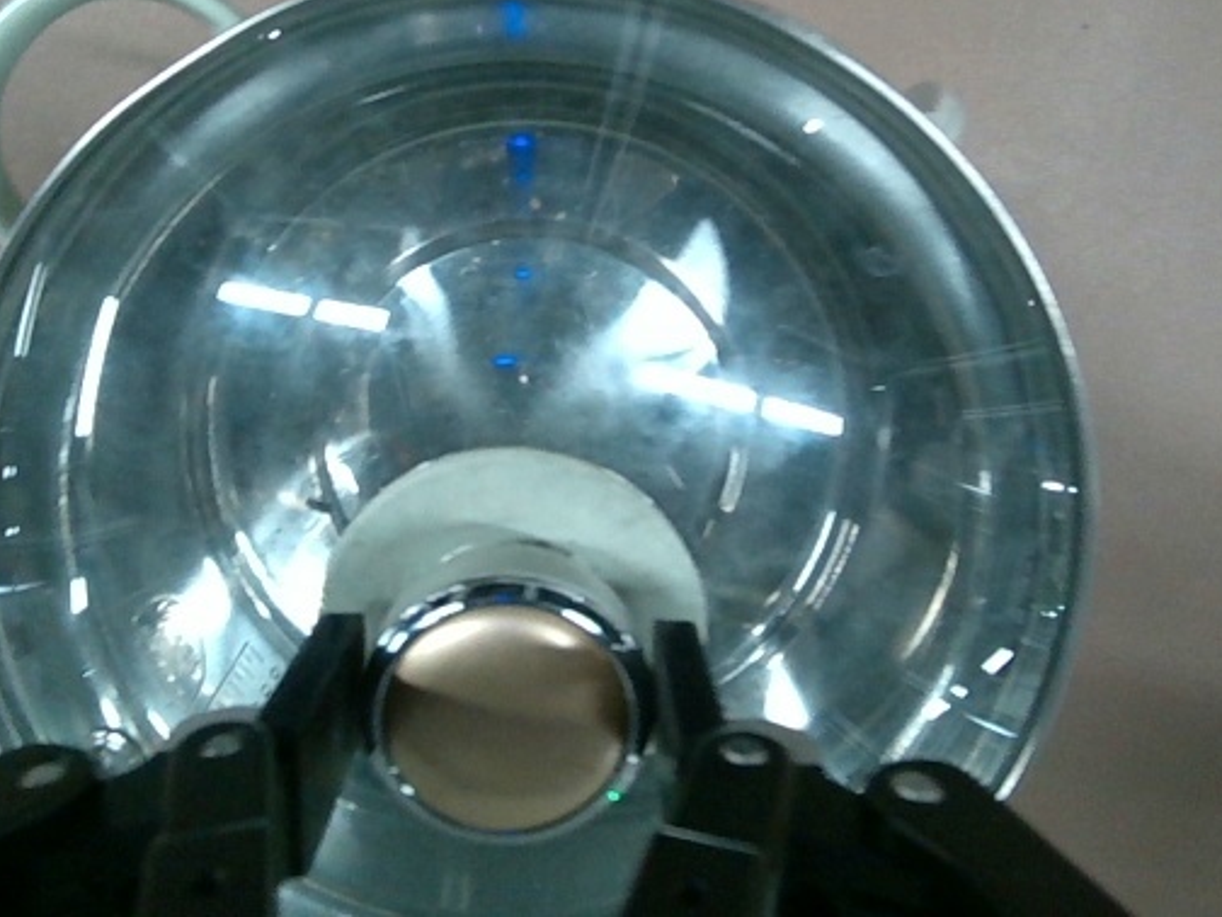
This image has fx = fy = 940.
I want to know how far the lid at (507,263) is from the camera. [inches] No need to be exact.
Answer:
Along the camera's viewing axis, the lid at (507,263) is 9 in out.
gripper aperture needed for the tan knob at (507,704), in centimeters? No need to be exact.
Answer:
The true width of the tan knob at (507,704) is 4 cm.
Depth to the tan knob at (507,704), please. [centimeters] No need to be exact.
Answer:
The camera sees the tan knob at (507,704) at a depth of 13 cm.
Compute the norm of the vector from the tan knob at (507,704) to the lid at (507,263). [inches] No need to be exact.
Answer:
The segment joining the tan knob at (507,704) and the lid at (507,263) has a length of 5 in.
